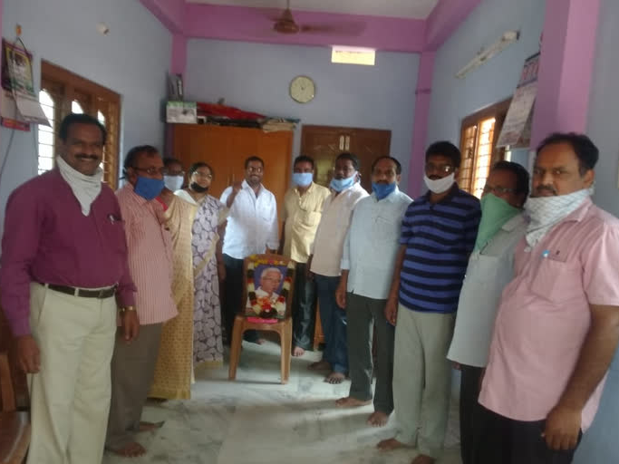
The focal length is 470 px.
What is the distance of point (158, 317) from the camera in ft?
7.13

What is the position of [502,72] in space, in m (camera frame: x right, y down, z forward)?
(1.22, -1.00, 2.98)

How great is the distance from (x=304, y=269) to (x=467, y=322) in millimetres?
1970

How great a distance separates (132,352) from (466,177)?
2629 millimetres

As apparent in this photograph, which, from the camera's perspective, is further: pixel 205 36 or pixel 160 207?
pixel 205 36

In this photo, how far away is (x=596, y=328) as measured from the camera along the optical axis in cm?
124

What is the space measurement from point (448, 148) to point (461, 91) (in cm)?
195

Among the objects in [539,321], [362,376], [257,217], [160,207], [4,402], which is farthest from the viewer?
[257,217]

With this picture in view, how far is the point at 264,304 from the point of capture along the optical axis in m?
3.14

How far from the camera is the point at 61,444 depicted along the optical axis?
5.76 ft

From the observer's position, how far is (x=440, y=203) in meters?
2.13

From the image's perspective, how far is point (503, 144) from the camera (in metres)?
2.36

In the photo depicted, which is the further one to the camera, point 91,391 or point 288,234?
point 288,234

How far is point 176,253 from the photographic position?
8.36 feet

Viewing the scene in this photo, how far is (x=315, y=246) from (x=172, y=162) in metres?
1.07

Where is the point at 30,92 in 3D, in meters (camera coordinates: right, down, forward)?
(-1.39, -0.69, 2.37)

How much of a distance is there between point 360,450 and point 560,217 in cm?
158

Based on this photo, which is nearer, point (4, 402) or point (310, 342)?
point (4, 402)

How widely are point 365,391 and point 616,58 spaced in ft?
6.87

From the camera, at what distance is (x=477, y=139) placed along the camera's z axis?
3.42 metres

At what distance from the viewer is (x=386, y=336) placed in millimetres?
2510

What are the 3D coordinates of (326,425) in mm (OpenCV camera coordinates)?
(96, 1072, 2618)

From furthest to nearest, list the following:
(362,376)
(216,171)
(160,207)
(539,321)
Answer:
(216,171), (362,376), (160,207), (539,321)
